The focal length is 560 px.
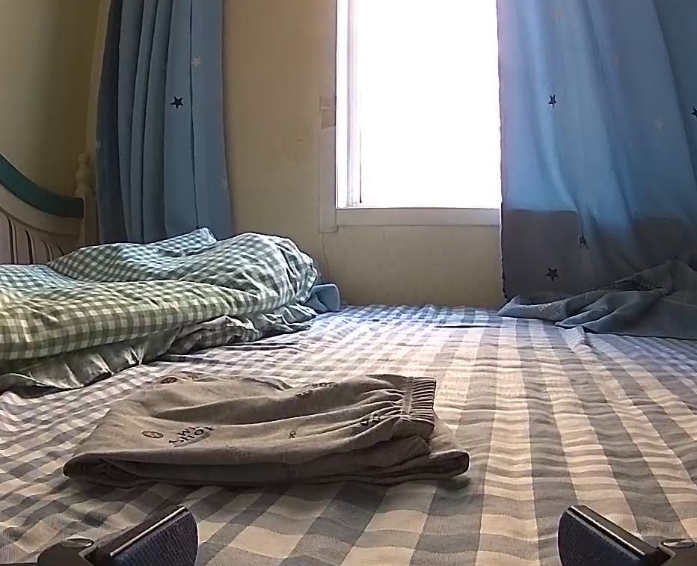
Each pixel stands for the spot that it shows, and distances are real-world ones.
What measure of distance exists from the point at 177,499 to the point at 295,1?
167.7 cm

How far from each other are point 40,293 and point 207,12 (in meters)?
1.220

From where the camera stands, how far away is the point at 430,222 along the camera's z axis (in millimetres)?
1564

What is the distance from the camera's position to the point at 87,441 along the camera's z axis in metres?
0.366

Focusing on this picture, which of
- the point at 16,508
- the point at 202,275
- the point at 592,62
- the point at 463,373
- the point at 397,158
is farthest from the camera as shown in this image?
the point at 397,158

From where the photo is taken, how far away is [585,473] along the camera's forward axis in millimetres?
353

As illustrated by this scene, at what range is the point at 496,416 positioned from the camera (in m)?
0.502

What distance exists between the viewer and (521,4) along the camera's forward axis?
1469 mm

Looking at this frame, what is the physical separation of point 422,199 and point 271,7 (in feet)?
2.642

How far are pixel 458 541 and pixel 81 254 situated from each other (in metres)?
1.161

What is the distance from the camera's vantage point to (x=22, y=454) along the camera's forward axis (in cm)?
39.6

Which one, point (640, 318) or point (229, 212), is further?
point (229, 212)

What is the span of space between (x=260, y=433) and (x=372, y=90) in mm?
1445

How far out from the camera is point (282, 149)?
5.447 feet

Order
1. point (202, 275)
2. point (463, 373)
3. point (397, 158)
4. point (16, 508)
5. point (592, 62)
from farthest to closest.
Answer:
point (397, 158) → point (592, 62) → point (202, 275) → point (463, 373) → point (16, 508)

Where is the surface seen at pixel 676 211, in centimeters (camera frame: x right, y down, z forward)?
(91.0, -23.5, 137.6)

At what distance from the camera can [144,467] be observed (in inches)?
13.74

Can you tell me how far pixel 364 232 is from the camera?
1613 millimetres

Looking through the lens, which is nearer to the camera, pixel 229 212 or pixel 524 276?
pixel 524 276

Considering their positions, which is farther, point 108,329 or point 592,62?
point 592,62

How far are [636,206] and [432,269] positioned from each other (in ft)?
2.007

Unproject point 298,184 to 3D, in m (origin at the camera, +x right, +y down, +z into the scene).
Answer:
(-0.148, -0.296, 1.652)

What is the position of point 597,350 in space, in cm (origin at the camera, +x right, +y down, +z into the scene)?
(41.9, 10.3, 87.3)
